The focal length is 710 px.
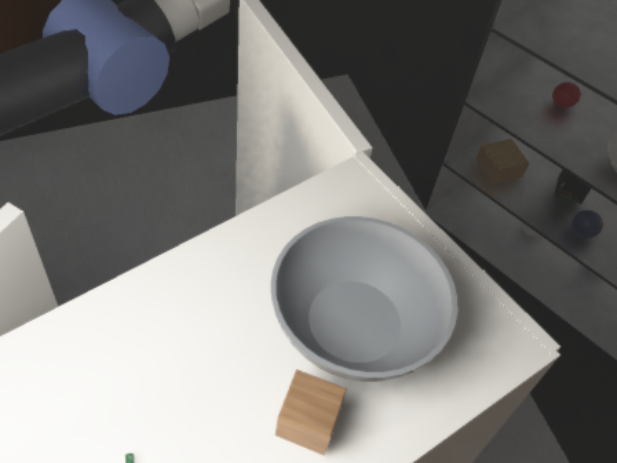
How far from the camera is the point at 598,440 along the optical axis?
1.787 m

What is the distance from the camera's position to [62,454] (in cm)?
37.3

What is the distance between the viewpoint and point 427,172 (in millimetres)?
2241

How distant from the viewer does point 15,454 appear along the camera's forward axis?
1.214ft

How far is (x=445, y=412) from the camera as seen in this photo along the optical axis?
410 mm

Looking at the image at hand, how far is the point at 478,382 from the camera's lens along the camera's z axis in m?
0.423

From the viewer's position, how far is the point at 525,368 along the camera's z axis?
0.431 m

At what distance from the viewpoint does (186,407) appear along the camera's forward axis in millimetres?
395
